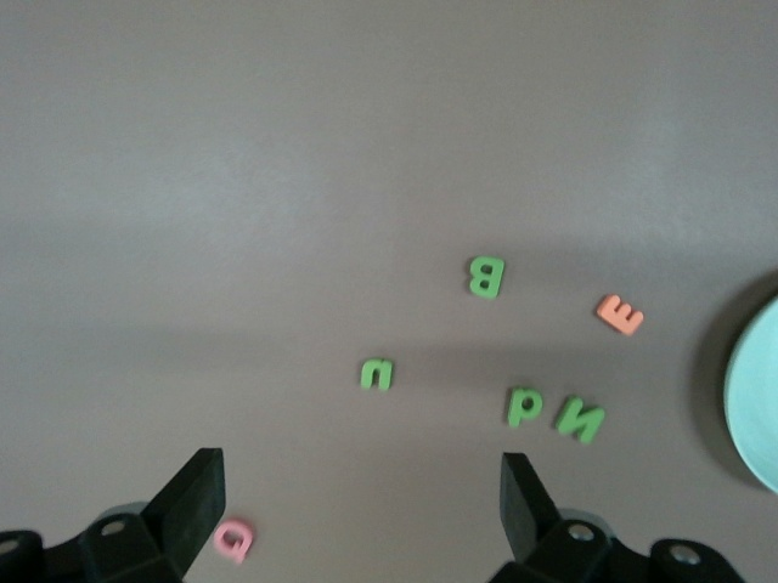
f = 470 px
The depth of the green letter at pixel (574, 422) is 15 inches.
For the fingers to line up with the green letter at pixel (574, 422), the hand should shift 6 inches right.
